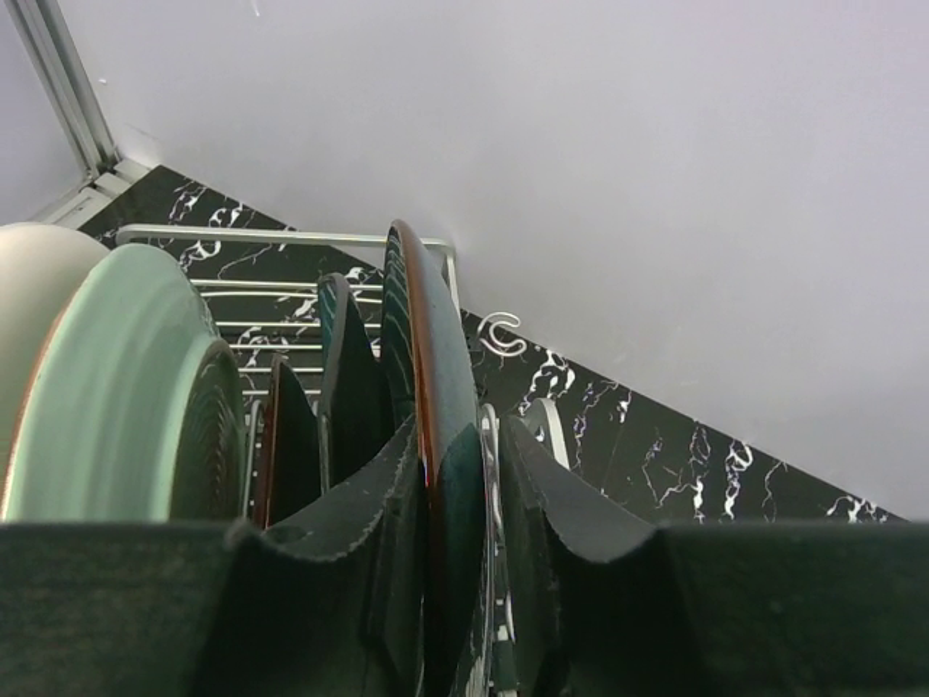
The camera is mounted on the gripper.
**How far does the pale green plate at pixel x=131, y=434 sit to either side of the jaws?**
left: 8.2 cm

